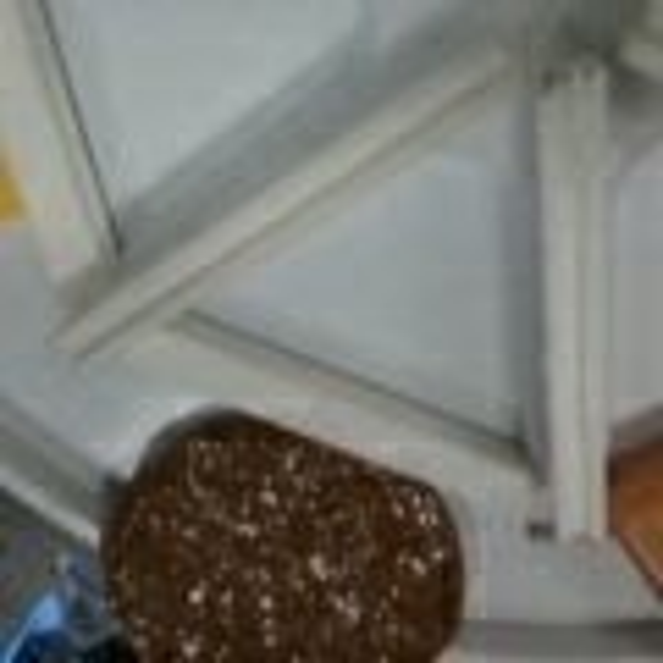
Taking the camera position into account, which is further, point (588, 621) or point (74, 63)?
point (588, 621)

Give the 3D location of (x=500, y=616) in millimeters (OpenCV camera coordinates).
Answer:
(30, 56, 182)

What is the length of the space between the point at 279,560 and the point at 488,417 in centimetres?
5.2

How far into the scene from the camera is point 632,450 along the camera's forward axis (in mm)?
150

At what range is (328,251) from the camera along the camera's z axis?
14.2cm

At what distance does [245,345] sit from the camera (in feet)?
0.492

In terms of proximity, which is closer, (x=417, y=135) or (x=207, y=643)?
(x=417, y=135)

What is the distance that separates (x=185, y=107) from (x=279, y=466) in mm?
68

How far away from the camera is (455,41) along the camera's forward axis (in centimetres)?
10.8

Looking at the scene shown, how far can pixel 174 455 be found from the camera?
0.161 meters

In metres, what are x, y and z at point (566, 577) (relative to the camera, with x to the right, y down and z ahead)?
(0.043, 0.046, 0.175)

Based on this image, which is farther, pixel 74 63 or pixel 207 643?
pixel 207 643

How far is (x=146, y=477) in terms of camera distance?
163 millimetres

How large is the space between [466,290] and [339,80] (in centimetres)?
4.1

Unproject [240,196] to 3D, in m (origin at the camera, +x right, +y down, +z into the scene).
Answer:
(-0.018, -0.024, 0.124)

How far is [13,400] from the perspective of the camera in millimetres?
167

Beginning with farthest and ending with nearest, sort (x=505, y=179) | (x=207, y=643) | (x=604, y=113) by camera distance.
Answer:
1. (x=207, y=643)
2. (x=505, y=179)
3. (x=604, y=113)

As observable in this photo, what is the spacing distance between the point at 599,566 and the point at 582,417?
0.056 metres

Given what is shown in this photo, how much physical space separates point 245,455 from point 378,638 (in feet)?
0.160

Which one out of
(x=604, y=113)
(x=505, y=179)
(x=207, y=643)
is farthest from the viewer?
(x=207, y=643)

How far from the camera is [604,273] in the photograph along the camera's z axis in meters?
0.117

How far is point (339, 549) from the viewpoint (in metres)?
0.167
